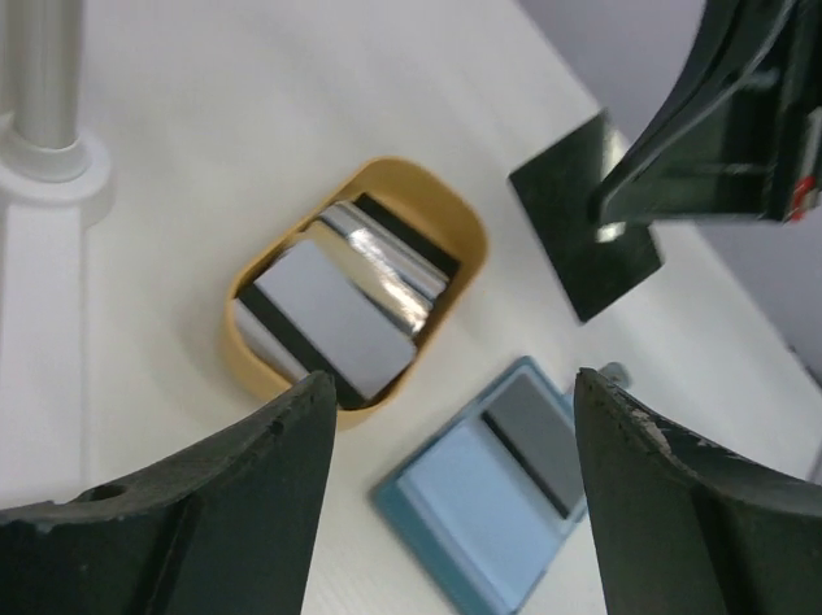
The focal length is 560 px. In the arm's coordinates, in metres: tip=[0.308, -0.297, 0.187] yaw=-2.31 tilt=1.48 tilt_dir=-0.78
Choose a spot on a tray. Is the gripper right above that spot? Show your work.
Tray: at (248, 367)
Where the gripper would land: (289, 525)
Gap right in the picture: about -0.039 m
Gap up in the picture: about 0.066 m
Picture right, in the arm's axes = (cos(yaw), sin(yaw)) = (cos(-2.31), sin(-2.31)) = (-0.674, -0.739)
Picture up, in the arm's axes = (-sin(yaw), cos(yaw)) = (0.739, -0.674)
Move = gap right * picture right + gap up * picture up = -0.039 * (-0.674, -0.739) + 0.066 * (0.739, -0.674) = (0.075, -0.016) m
Target = tip + move = (0.308, -0.297) + (0.075, -0.016) = (0.383, -0.313) m
Length of the move = sqrt(0.075^2 + (-0.016)^2) = 0.077 m
Lined up (within 0.02 m)? 0.077 >= 0.02, so no
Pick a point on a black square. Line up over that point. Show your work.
Black square: at (583, 240)
Where the gripper would land: (289, 525)
Gap right in the picture: about 0.081 m
Gap up in the picture: about 0.103 m
Picture right, in the arm's axes = (cos(yaw), sin(yaw)) = (cos(-2.31), sin(-2.31)) = (-0.674, -0.739)
Picture up, in the arm's axes = (-sin(yaw), cos(yaw)) = (0.739, -0.674)
Move = gap right * picture right + gap up * picture up = 0.081 * (-0.674, -0.739) + 0.103 * (0.739, -0.674) = (0.022, -0.129) m
Target = tip + move = (0.308, -0.297) + (0.022, -0.129) = (0.330, -0.426) m
Length of the move = sqrt(0.022^2 + (-0.129)^2) = 0.131 m
Lined up before the move (within 0.02 m)? 0.131 >= 0.02, so no
